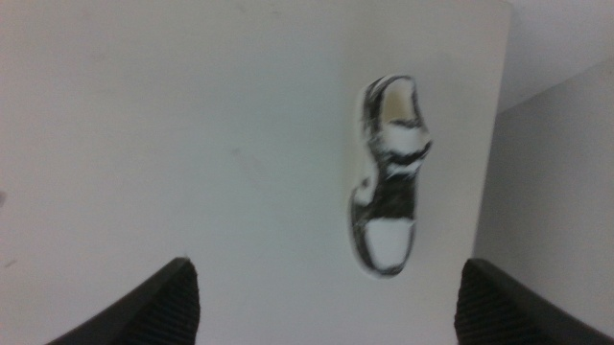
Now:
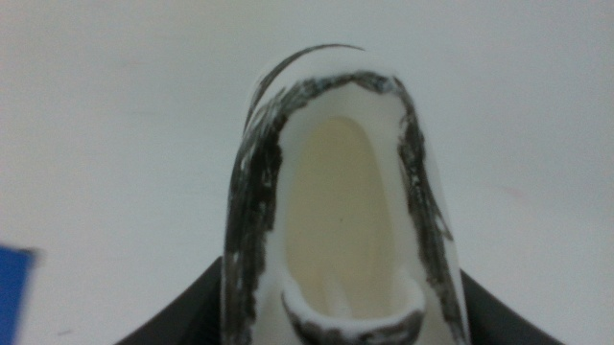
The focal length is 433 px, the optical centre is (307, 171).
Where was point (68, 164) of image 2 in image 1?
[16, 139]
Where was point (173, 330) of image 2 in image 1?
on the gripper
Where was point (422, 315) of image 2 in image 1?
on the gripper
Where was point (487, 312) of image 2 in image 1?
on the gripper
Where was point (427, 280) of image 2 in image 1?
on the gripper
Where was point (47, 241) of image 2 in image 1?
out of view
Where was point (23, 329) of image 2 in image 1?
out of view
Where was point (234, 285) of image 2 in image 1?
on the gripper
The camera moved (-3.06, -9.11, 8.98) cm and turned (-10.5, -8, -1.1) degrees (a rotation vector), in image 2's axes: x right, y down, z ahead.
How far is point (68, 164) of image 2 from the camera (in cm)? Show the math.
Match in image 1: (16, 139)
Lens distortion: small
Without the rotation = (16, 139) rotated by (10.5, 8, 1.1) degrees = (91, 58)
Shift in y = 58 - 164 = -106 px
Pixels from centre = 58 - 171 = -113 px
Depth = (focal length × move down - pixels from centre × move ahead) / shift = (433 × (-9.11) - (-113) × 8.98) / (-106) = (-3944.63 - (-1014.74)) / (-106) = -2929.89 / (-106) = 27.6 cm
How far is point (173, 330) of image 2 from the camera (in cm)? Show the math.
Match in image 1: it moves with the camera, so can't triangulate
Depth by eye ≈ 7.7 cm
